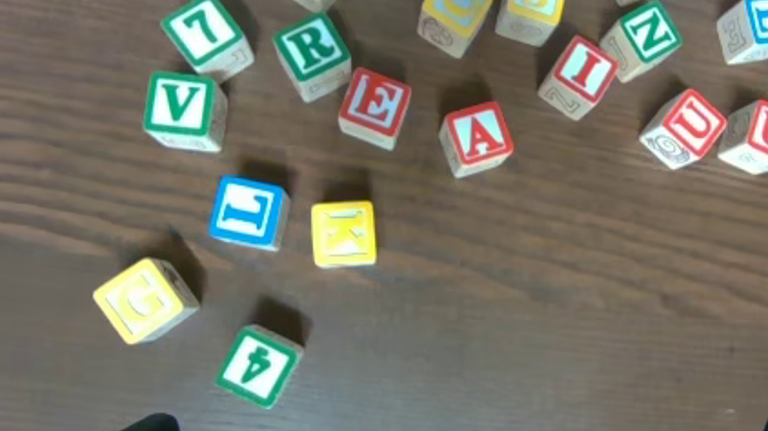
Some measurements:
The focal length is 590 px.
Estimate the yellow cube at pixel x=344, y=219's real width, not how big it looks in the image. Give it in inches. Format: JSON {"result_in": 1.2}
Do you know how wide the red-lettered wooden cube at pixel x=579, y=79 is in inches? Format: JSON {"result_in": 1.2}
